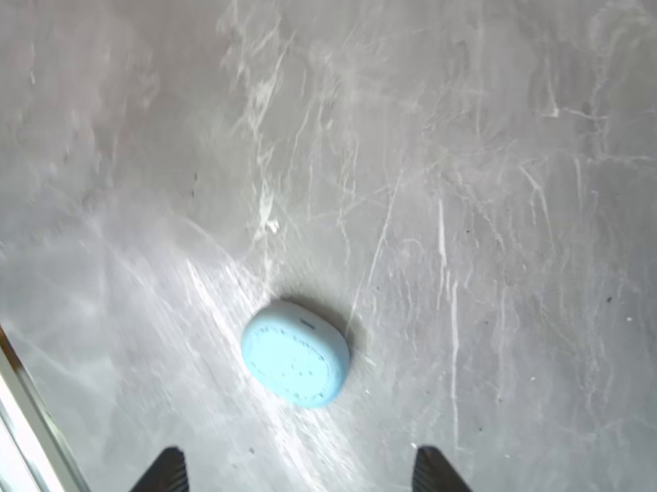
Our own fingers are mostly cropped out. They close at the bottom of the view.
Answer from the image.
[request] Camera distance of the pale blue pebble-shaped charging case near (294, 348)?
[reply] about 21 centimeters
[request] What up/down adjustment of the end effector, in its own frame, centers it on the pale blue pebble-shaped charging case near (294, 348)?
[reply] down by 6 centimeters
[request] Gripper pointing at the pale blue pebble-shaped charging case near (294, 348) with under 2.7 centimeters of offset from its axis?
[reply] nope
